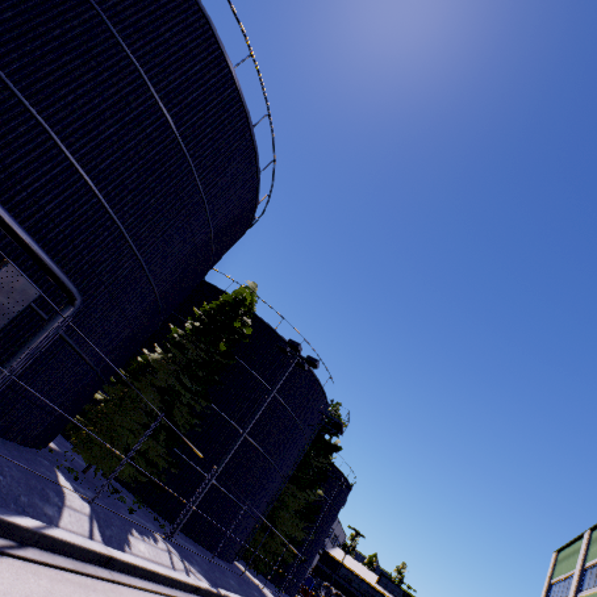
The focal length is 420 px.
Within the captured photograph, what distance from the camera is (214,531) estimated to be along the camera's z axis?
24.2 meters

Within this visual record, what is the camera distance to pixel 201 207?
561 inches

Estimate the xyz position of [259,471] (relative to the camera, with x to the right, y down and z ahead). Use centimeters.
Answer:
(-251, 1075, 2629)

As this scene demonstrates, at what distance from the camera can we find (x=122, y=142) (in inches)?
435

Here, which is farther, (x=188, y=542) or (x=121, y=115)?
(x=188, y=542)

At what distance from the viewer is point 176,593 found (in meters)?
10.4

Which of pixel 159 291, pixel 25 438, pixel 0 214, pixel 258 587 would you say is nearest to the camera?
pixel 0 214

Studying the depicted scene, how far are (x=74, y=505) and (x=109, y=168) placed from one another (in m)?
8.90

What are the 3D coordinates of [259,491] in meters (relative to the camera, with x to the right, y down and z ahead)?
(-2.56, 12.17, 26.75)

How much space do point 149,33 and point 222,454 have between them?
21.0 m

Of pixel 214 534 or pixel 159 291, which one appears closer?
pixel 159 291

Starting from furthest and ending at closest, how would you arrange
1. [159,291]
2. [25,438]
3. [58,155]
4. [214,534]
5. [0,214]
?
[214,534]
[159,291]
[25,438]
[58,155]
[0,214]

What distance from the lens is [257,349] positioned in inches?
1044

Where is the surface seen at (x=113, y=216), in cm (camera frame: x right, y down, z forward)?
(-516, -228, 1131)

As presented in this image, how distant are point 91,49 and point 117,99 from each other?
4.08 ft

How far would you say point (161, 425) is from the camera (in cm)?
1769

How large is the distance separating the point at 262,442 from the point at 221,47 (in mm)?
21361

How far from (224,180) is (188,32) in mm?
4555

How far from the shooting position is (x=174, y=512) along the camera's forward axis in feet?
73.7

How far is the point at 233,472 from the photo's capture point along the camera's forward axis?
2476cm

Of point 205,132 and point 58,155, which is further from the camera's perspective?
point 205,132

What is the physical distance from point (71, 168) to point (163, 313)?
728 cm

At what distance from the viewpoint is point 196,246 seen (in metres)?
15.1
